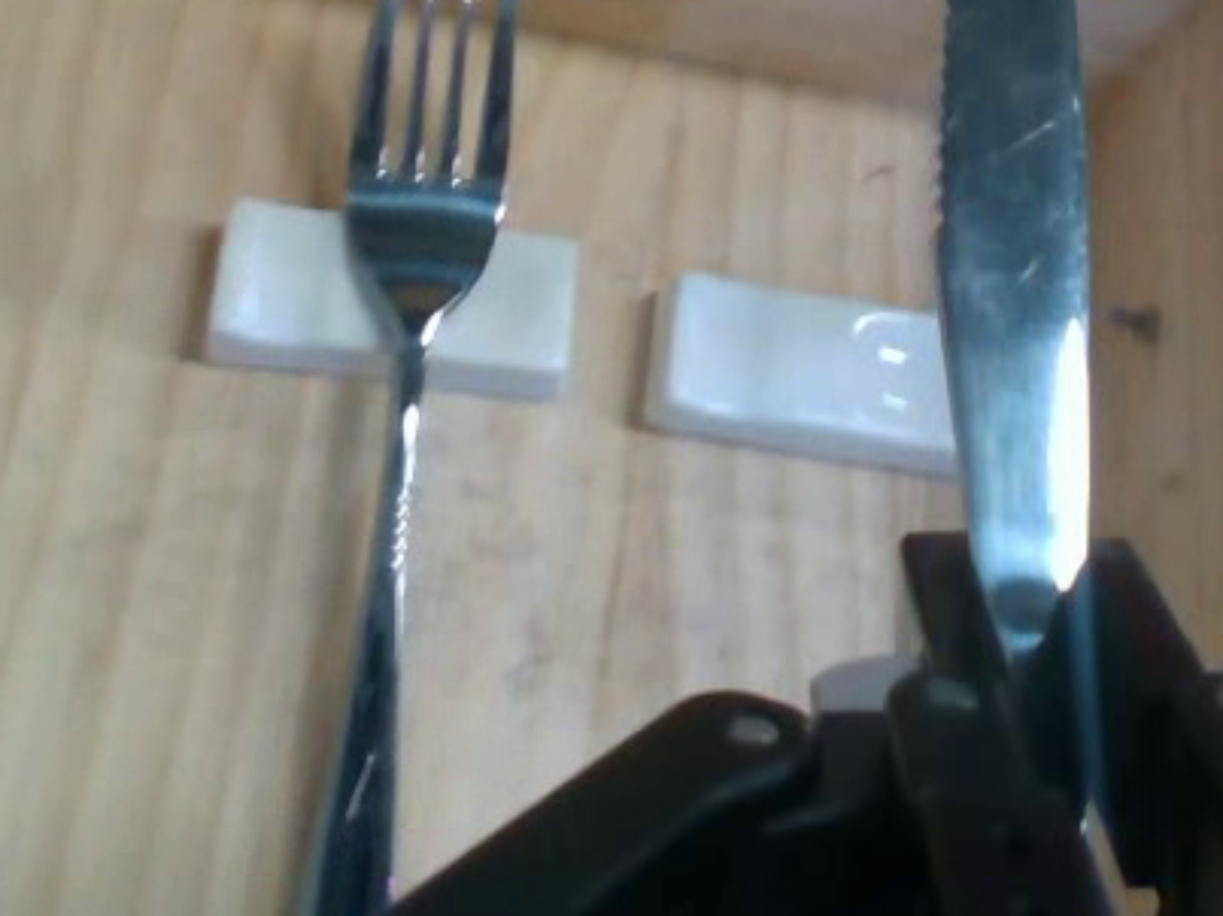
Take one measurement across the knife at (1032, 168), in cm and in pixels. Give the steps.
Real span ≈ 1.3 cm
Edge pixels: (942, 168), (1084, 168)
Span in pixels = 1084 - 942 = 142 px
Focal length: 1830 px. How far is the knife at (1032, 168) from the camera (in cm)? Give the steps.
Distance = focal length * real span / span in pixels = 1830 * 1.3 / 142 = 16.8 cm
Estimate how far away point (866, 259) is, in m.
0.426
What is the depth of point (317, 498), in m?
0.376
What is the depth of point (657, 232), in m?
0.416
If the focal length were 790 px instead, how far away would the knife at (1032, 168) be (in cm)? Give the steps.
Distance = focal length * real span / span in pixels = 790 * 1.3 / 142 = 7.2 cm
